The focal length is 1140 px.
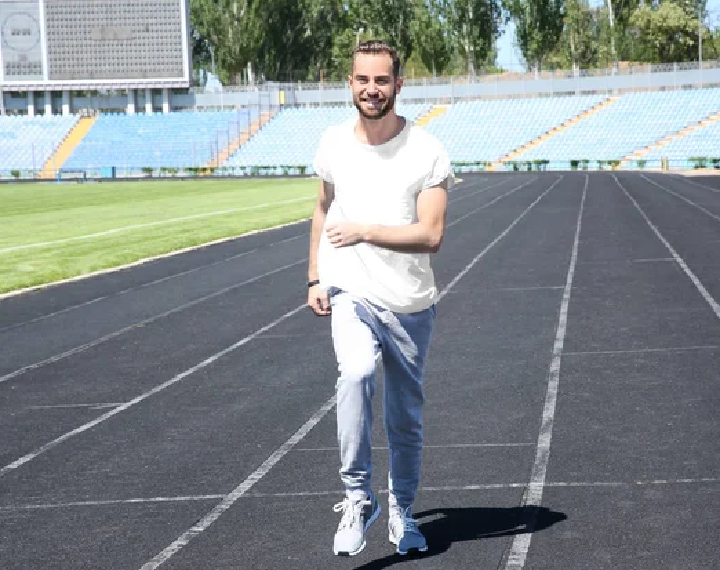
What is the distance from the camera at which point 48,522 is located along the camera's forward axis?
5.56 meters

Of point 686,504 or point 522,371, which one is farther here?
point 522,371

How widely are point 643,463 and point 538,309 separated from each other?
6107 millimetres

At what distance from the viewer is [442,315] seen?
40.0 ft

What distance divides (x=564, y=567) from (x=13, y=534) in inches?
102

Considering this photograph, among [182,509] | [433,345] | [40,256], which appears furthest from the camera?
[40,256]

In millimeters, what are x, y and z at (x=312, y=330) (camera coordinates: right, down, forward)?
(-482, 461, 11515)

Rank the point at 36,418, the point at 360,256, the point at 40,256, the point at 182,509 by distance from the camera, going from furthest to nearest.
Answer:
the point at 40,256, the point at 36,418, the point at 182,509, the point at 360,256

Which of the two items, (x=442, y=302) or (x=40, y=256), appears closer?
(x=442, y=302)

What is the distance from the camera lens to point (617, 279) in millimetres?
14644

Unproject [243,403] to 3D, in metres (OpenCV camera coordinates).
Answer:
(-0.83, 0.85, 8.13)

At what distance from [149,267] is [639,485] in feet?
44.8

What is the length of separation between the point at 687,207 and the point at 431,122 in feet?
158

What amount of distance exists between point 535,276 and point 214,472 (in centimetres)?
967

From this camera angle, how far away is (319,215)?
4991 millimetres

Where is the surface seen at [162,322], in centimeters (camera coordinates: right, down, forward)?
(-216, 41, 1242)

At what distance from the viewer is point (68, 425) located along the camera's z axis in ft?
25.1

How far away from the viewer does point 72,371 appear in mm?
9646

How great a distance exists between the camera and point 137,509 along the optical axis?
5.70m

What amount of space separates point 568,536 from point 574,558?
29 cm

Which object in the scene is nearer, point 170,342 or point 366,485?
point 366,485

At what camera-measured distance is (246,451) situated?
22.2ft

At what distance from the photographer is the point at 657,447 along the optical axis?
6493mm
